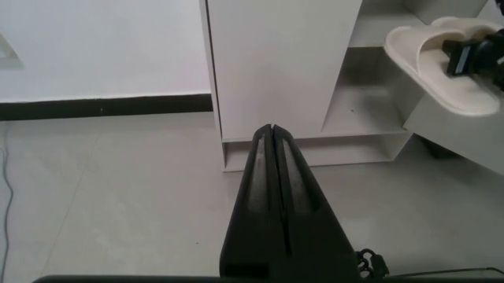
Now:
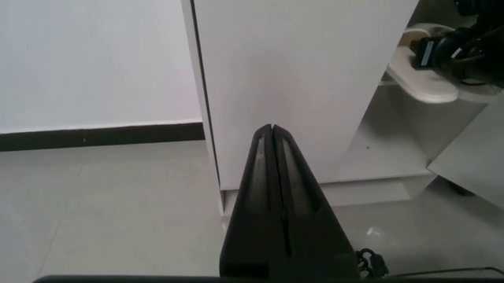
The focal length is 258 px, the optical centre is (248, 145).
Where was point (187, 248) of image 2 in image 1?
[194, 197]
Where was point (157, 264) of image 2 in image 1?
[168, 209]
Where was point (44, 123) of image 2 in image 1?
[67, 94]
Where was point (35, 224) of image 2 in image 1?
[62, 178]
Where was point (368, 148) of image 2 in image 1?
[350, 109]
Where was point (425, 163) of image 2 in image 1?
[400, 119]
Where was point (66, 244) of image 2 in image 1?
[89, 193]
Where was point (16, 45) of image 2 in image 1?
[50, 20]
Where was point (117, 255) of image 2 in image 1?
[134, 202]
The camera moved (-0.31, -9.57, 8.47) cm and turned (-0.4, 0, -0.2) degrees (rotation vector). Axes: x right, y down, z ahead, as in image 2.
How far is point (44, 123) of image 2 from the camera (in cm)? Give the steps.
Match in image 1: (67, 94)
Lens distortion: small
Corrected for the turn = (67, 94) rotated by (0.4, 0, 0.2) degrees = (67, 91)
Parallax in y = 91 - 123 = -32 px
Pixels from centre = 91 - 145 = -54 px
Depth = (focal length * move down - pixels from centre * move ahead) / parallax = (258 * (-9.57) - (-54) * 8.47) / (-32) = (-2469.06 - (-457.38)) / (-32) = -2011.68 / (-32) = 62.9 cm
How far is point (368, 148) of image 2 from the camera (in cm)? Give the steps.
Match in image 1: (350, 109)
Lens distortion: small
Corrected for the turn = (350, 109) rotated by (0.4, 0, 0.2) degrees = (350, 108)
Parallax in y = 108 - 148 = -40 px
Pixels from centre = 108 - 145 = -37 px
Depth = (focal length * move down - pixels from centre * move ahead) / parallax = (258 * (-9.57) - (-37) * 8.47) / (-40) = (-2469.06 - (-313.39)) / (-40) = -2155.67 / (-40) = 53.9 cm
